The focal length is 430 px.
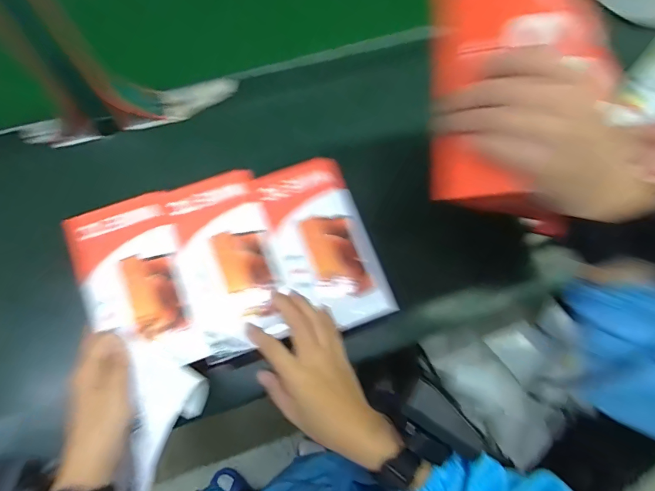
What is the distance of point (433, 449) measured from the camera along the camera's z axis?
32.0cm

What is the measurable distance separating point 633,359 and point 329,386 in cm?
22.8

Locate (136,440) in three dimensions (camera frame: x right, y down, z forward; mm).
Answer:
(-157, 160, 349)

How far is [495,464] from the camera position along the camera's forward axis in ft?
1.074

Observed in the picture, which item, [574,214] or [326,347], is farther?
[326,347]

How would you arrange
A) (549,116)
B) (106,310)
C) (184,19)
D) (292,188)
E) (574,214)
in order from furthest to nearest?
1. (184,19)
2. (292,188)
3. (106,310)
4. (574,214)
5. (549,116)

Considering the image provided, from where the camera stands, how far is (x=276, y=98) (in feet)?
1.848

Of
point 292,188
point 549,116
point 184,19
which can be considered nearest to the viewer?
point 549,116

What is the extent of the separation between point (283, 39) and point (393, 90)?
0.284 m

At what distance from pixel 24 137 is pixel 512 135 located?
539mm

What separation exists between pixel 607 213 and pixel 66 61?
0.493 m

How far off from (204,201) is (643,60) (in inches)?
26.30

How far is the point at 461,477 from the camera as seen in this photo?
319mm

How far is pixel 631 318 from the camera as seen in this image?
1.001ft

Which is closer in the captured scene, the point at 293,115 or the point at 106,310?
the point at 106,310

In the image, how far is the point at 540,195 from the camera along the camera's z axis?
27.6 cm

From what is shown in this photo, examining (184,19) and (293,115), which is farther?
(184,19)

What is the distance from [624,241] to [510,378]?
29.0 cm

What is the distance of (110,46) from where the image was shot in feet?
2.139

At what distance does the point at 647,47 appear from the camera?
2.115ft

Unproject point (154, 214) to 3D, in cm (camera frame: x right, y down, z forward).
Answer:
(-17.8, -3.2, 43.7)

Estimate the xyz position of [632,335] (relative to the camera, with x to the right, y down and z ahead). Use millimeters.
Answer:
(218, 65, 306)

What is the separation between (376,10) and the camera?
71.3cm
